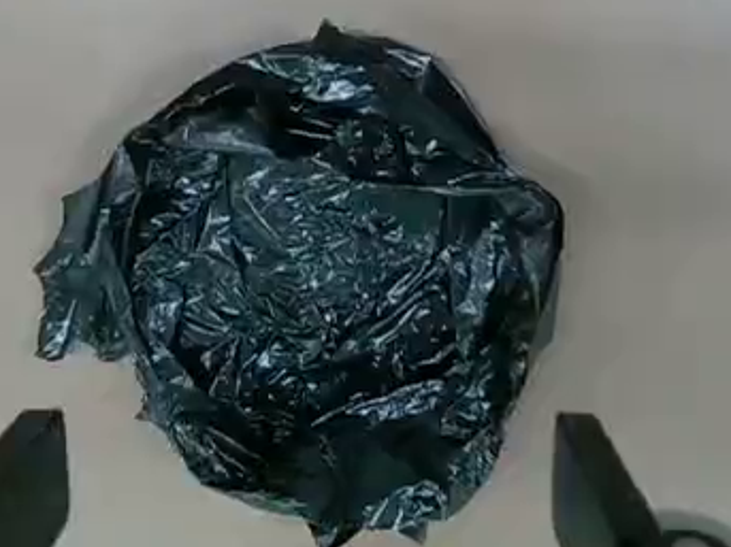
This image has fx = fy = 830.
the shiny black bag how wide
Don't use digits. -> thirty-four centimetres
